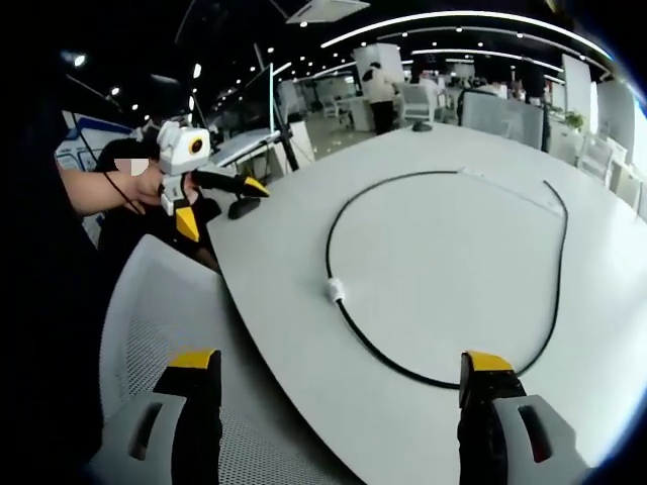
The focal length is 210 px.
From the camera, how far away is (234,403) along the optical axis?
0.178 m

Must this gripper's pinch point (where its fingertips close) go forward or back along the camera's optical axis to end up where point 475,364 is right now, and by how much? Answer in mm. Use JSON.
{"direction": "back", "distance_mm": 54}

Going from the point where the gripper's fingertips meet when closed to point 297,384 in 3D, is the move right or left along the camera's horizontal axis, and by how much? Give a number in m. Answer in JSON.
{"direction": "left", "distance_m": 0.043}

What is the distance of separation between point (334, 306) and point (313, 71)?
6055 mm

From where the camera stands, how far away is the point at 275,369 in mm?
216

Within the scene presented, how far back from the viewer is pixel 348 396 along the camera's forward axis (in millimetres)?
180

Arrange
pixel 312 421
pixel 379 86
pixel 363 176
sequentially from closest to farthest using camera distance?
pixel 312 421 < pixel 363 176 < pixel 379 86

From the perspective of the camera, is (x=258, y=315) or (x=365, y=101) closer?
(x=258, y=315)

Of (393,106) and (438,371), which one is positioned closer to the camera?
(438,371)

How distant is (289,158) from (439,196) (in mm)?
615

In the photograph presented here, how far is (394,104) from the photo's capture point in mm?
2684

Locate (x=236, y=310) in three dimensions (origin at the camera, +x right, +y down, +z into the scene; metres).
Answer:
(-0.159, 0.097, 0.316)

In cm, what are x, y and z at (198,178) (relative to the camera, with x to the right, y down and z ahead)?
(-21.2, -11.6, 27.4)

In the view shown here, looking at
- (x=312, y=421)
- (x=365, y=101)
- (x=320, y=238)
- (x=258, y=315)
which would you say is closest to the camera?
(x=312, y=421)

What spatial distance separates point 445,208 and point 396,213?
0.098 m

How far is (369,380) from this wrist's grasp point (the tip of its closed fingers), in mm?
99

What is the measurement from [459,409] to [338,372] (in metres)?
0.136

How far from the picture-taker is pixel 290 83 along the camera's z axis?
4.039m

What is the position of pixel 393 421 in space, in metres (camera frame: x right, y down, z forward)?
(0.057, 0.161, 0.149)

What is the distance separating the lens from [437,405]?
5.82 inches

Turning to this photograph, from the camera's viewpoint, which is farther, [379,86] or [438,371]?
[379,86]

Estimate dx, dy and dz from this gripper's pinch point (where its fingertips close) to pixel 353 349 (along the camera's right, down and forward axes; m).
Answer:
(0.018, 0.046, 0.093)

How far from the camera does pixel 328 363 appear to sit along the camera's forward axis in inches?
8.35

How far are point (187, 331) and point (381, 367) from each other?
24.8 cm

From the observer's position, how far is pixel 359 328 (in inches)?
9.26

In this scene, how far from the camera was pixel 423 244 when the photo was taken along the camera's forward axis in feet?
1.020

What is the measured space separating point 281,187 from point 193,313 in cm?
44.6
